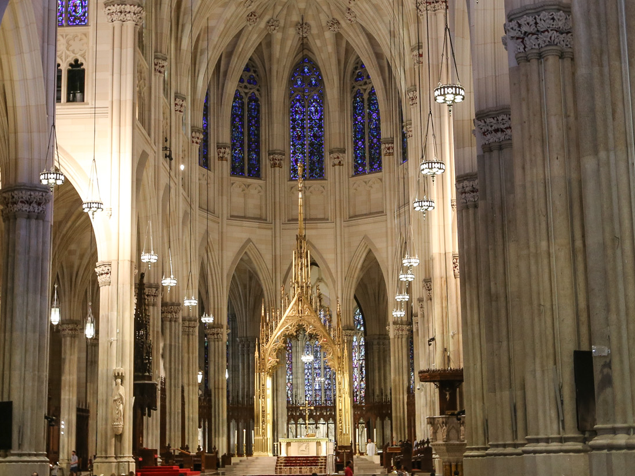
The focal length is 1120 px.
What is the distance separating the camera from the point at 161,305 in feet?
150

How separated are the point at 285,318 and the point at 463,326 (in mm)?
23572

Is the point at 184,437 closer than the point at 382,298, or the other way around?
the point at 184,437

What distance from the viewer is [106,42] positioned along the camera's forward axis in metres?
36.9

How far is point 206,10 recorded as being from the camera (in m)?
49.3

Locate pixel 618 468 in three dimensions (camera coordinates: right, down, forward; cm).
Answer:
(288, 221, 1105)

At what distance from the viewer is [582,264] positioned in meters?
15.4

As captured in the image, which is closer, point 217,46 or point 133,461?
point 133,461

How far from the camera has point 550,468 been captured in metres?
15.6

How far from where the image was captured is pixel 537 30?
16.3 meters

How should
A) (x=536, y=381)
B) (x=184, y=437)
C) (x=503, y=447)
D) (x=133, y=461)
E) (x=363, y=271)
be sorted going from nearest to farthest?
(x=536, y=381)
(x=503, y=447)
(x=133, y=461)
(x=184, y=437)
(x=363, y=271)

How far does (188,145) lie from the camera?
2003 inches

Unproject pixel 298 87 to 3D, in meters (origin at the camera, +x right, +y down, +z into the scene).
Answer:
(-0.98, -7.84, 58.40)

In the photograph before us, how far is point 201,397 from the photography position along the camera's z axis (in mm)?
56291

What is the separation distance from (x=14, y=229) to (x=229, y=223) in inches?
1174

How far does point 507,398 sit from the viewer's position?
20.3 meters

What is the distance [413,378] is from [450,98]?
3243 centimetres

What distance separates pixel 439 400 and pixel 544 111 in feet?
66.6

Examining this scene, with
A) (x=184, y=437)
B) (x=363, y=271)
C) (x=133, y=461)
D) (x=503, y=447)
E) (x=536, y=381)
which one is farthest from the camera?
(x=363, y=271)

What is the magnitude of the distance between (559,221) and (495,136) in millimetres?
5711

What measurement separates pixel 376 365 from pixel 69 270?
1928 cm

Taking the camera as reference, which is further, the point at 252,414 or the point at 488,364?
the point at 252,414

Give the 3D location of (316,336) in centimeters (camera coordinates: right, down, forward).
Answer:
(-6, 420, 4834)
